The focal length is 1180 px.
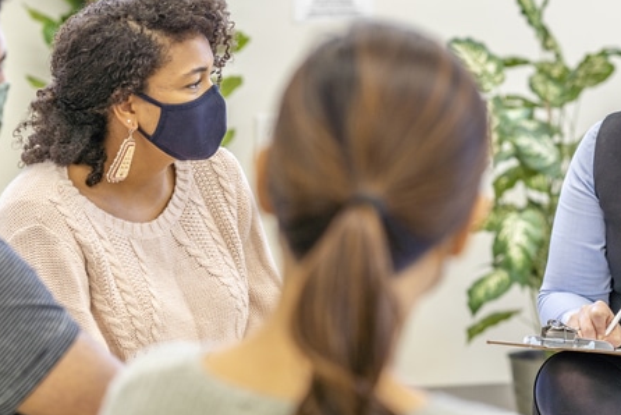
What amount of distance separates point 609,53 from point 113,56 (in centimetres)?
197

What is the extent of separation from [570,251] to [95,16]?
105 cm

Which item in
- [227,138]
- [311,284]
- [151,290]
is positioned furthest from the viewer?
[227,138]

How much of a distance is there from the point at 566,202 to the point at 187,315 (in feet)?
2.69

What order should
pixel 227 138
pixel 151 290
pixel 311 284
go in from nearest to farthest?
pixel 311 284, pixel 151 290, pixel 227 138

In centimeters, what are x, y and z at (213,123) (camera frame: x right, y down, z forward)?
(-18, -16, 225)

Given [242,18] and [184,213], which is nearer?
[184,213]

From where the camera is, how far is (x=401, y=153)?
38.8 inches

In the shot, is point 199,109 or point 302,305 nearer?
point 302,305

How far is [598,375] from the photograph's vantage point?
7.29ft

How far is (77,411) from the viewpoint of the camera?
1392 mm

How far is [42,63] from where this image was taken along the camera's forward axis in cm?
386

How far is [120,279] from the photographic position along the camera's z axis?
212cm

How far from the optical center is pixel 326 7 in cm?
401

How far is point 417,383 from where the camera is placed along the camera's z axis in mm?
4170

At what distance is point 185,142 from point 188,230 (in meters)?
0.18

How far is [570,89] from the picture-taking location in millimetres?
3733

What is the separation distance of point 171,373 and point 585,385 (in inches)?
52.4

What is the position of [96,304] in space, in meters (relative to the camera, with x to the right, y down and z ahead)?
(-0.38, 0.17, 2.11)

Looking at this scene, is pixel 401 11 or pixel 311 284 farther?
pixel 401 11

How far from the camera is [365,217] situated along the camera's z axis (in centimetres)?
97

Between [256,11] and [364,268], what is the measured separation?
123 inches

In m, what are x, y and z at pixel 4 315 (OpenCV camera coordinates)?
(-0.35, 0.12, 1.35)
